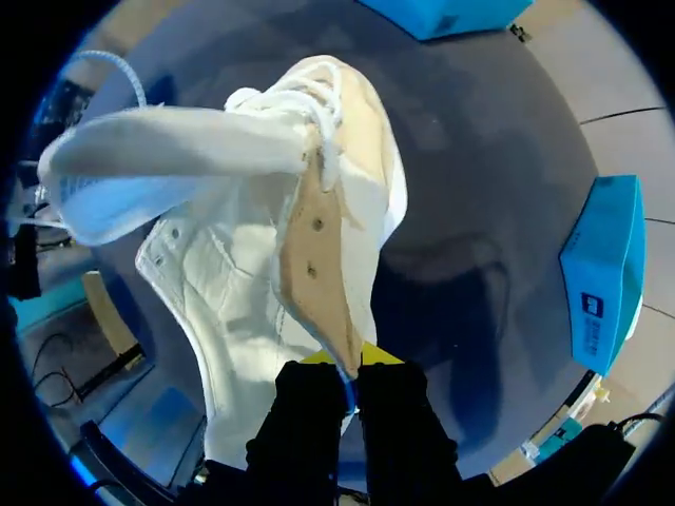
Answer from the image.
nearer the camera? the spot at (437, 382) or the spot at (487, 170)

The spot at (487, 170).

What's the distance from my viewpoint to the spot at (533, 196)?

9.4 inches.

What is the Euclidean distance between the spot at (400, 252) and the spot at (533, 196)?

9.2 inches.

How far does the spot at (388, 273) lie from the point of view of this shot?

9.4 inches.

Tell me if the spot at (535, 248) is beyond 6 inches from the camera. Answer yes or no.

Yes.

